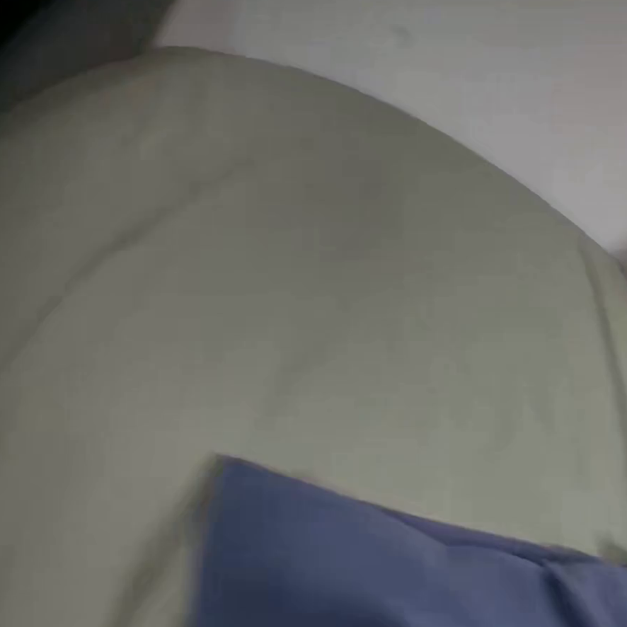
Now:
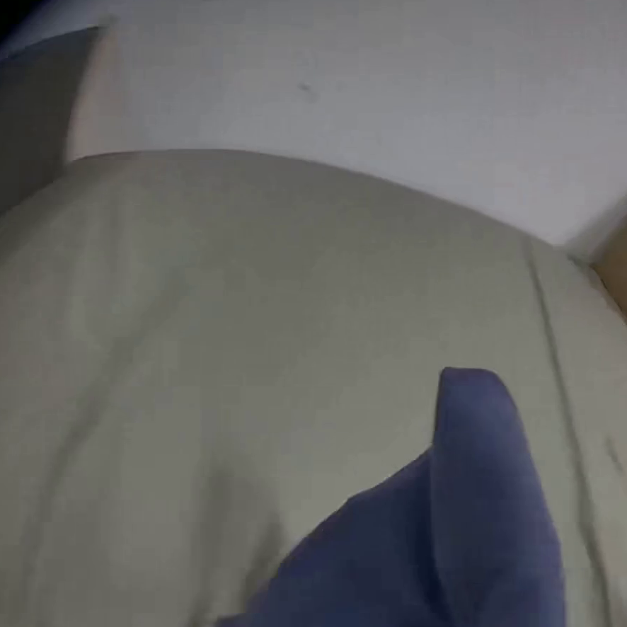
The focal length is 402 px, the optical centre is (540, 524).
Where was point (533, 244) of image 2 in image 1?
[586, 239]
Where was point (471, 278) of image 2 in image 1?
[538, 249]
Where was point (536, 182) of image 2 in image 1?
[602, 186]
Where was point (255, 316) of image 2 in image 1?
[337, 204]
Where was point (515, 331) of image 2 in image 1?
[575, 306]
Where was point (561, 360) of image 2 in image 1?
[613, 346]
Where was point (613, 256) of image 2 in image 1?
out of view
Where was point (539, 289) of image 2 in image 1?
[594, 280]
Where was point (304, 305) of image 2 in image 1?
[386, 212]
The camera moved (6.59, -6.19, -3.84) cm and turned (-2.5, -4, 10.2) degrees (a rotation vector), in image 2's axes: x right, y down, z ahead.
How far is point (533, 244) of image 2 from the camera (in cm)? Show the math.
Same point in image 1: (586, 239)
Lens distortion: too large to triangulate
Depth ~ 87.9 cm
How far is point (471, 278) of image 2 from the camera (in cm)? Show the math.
Same point in image 1: (538, 249)
Lens distortion: too large to triangulate
Depth ~ 57.6 cm
